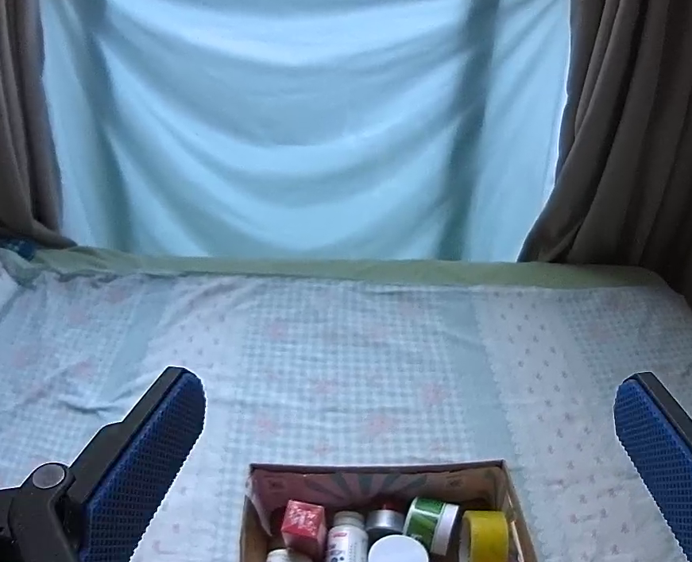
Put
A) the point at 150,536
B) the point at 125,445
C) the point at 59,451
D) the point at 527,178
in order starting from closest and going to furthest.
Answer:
the point at 125,445 < the point at 150,536 < the point at 59,451 < the point at 527,178

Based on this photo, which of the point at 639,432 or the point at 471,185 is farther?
the point at 471,185

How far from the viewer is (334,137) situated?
3.646ft

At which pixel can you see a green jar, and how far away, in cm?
(431,520), 52.7 cm

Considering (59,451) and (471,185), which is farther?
(471,185)

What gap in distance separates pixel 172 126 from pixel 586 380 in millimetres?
1058

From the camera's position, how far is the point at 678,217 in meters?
0.987

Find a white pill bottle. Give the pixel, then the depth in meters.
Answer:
[346,552], 0.515 meters

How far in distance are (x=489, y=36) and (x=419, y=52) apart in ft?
0.531

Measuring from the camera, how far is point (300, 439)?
2.290 ft

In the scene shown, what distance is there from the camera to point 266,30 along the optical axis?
97.0cm

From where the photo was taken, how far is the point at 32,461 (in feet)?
2.028

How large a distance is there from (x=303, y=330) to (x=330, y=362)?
94mm

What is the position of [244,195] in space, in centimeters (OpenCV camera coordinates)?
(-25.9, -20.9, 120.3)

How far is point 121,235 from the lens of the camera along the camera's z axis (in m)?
1.293

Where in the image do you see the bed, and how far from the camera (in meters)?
[379,369], 0.812 meters

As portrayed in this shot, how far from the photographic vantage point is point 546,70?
99.0 cm

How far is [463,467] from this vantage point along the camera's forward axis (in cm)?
56.0

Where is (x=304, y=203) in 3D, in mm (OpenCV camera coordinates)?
(-104, -193, 1210)

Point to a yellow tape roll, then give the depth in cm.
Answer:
[485,536], 48.2 cm

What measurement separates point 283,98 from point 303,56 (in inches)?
4.20

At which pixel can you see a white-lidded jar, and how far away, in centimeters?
(397, 561), 49.3 centimeters

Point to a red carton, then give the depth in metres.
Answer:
(303, 524), 0.490 metres
